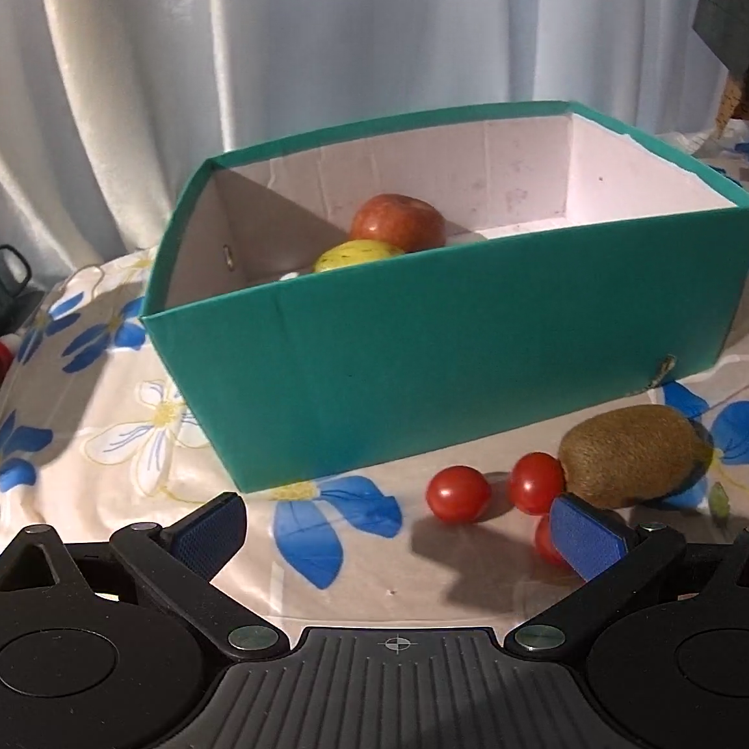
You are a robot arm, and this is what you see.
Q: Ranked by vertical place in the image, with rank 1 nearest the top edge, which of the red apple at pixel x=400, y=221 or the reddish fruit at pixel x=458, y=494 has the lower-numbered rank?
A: the red apple
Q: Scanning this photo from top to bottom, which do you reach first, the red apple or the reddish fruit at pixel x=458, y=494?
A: the red apple
